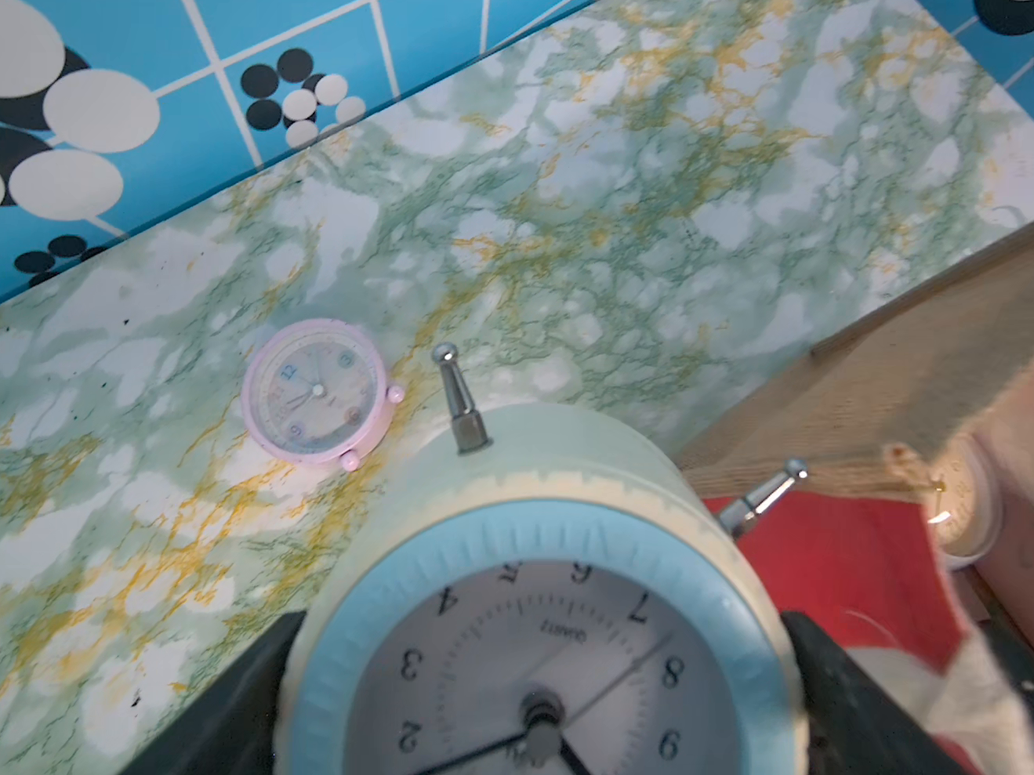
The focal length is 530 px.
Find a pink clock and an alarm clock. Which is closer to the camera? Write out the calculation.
Pink clock: at (321, 396), depth ≈ 32.4 cm
Alarm clock: at (515, 733), depth ≈ 8.7 cm
Depths: 8.7 < 32.4
Closer: alarm clock
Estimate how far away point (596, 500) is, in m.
0.076
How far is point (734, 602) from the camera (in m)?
0.076
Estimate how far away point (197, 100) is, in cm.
34.5
